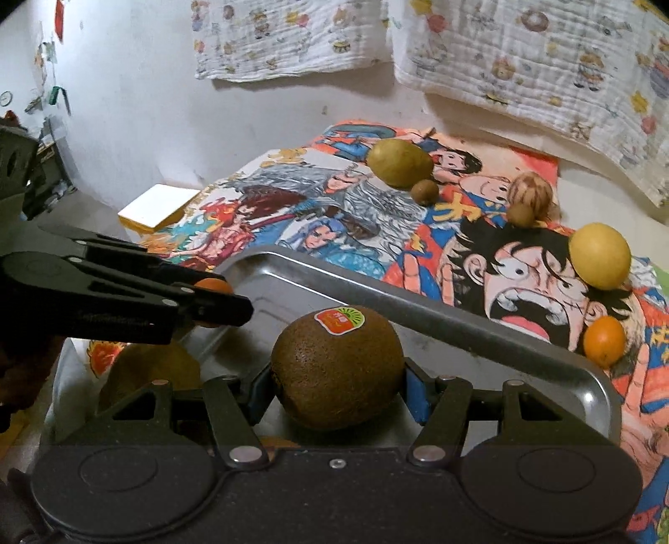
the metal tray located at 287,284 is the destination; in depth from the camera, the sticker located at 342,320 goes farther
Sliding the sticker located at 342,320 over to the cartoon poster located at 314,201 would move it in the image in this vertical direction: up.
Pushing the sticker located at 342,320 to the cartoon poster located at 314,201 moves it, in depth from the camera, farther
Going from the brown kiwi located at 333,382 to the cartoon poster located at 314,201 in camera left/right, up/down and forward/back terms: 2.3 cm left, 12.4 cm up and 20.4 cm forward.
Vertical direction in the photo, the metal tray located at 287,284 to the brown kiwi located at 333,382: down.
